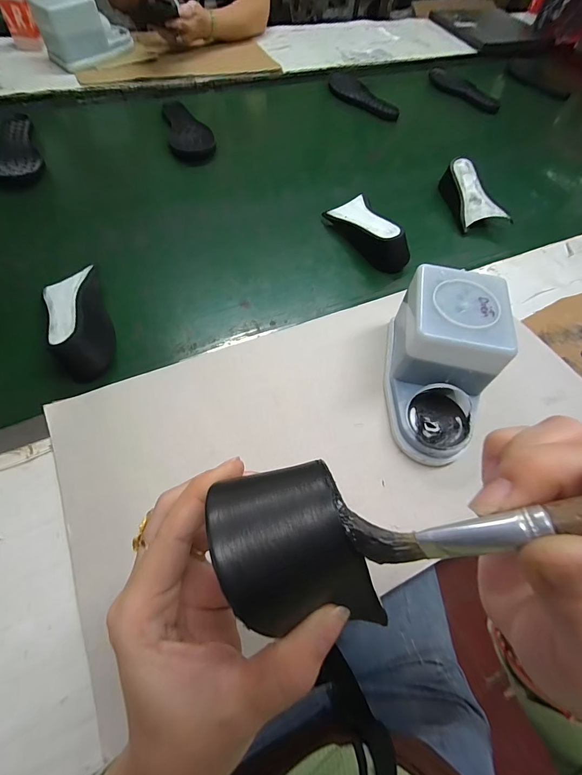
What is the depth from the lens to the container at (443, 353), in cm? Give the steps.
Opposite edges: (498, 276), (409, 459)
True span parallel to the image plane ≈ 21.7 cm
Apparent span = √((498 - 409)² + (459 - 276)²) = 203 px
Focal length ≈ 350 px
Depth = focal length · true span / apparent span = 350 · 21.7 / 203 = 37.4 cm
